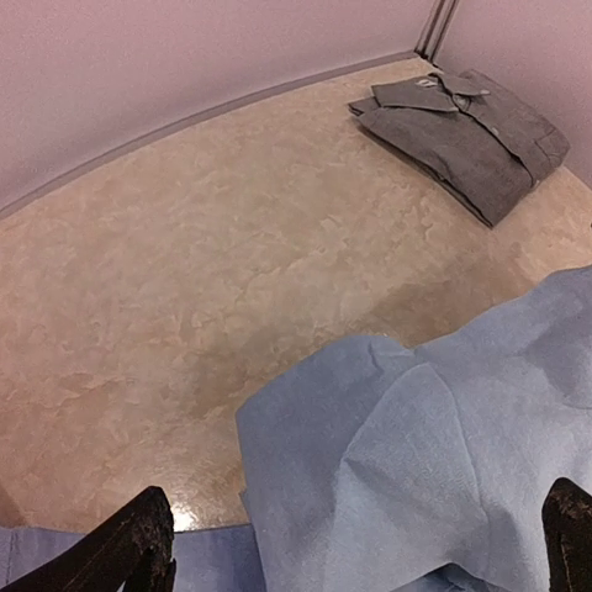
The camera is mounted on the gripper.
- What's the along-axis gap between the gripper tips and the blue cloth located at (x=397, y=463)?
Options: 4.1 cm | 6.4 cm | 9.9 cm
- 6.4 cm
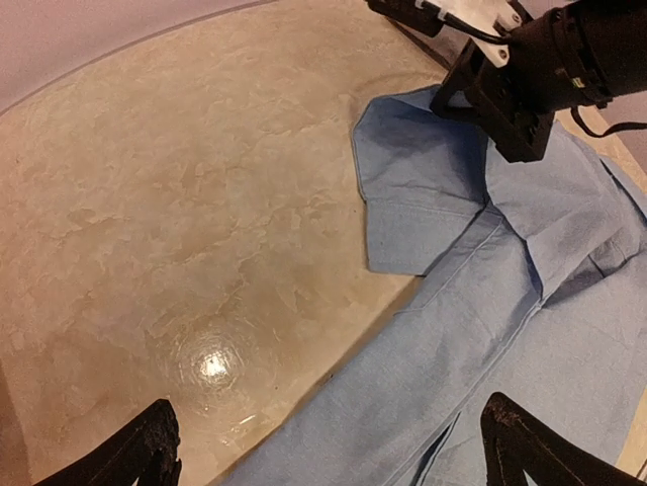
- What's the along-axis gap between the gripper tips and the blue cloth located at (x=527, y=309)?
Options: 12.8 cm | 26.7 cm | 6.1 cm
- 12.8 cm
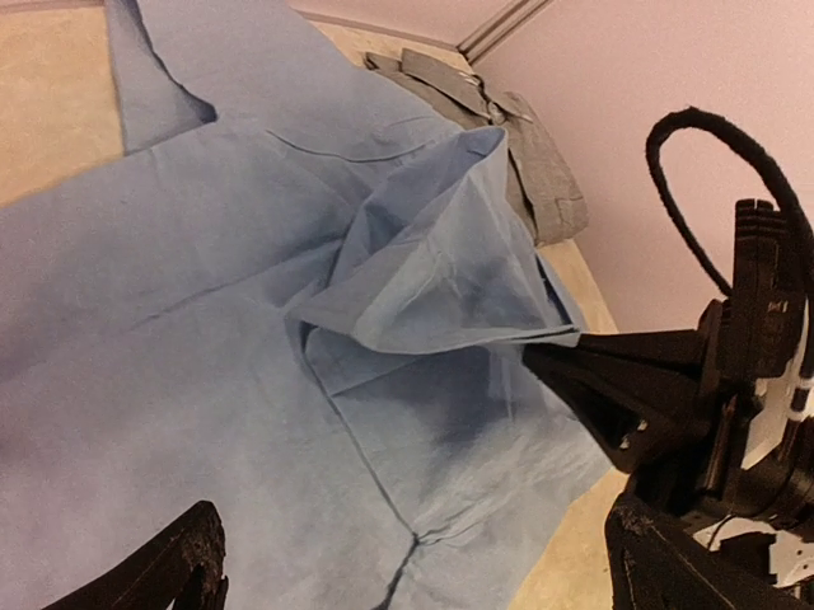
- What's the along-axis gap between the gripper tips and the blue cloth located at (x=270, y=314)?
Options: 28.1 cm | 15.0 cm
- 15.0 cm
